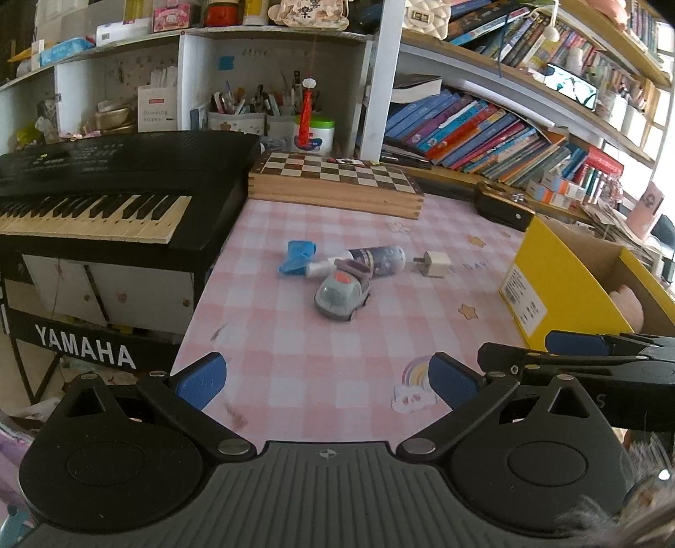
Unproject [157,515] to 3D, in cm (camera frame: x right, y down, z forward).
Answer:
(-2.9, 4.0, 3.7)

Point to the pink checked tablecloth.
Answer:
(295, 337)

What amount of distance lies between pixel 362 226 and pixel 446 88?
42.1 cm

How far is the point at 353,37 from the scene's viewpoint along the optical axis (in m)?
0.487

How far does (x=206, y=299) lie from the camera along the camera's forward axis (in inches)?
11.85

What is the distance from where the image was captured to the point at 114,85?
66.4 cm

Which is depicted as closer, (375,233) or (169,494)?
(169,494)

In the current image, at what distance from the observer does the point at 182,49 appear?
0.474m

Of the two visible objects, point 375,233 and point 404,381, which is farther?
point 375,233

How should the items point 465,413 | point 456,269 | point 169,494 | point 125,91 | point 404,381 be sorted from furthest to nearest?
point 125,91
point 456,269
point 404,381
point 465,413
point 169,494

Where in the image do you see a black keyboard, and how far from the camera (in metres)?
(105, 189), 0.418 metres

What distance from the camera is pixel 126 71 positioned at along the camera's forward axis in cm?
64.6

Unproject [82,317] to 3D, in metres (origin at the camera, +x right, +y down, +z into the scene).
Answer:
(-0.889, 0.134, 0.896)

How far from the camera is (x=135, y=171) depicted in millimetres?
451

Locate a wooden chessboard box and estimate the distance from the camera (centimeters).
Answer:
[337, 177], 48.3 centimeters

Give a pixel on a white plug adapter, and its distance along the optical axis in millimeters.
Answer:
(434,263), 368 millimeters

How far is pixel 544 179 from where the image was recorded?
25.40 inches

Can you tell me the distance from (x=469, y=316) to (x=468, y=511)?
32.4 centimetres

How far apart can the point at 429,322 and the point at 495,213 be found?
1.243ft

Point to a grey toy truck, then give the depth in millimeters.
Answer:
(343,295), 286 millimeters

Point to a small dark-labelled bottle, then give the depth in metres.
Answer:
(371, 259), 0.343 metres

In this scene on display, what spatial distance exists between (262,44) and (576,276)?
85.6cm

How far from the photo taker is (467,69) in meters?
0.546
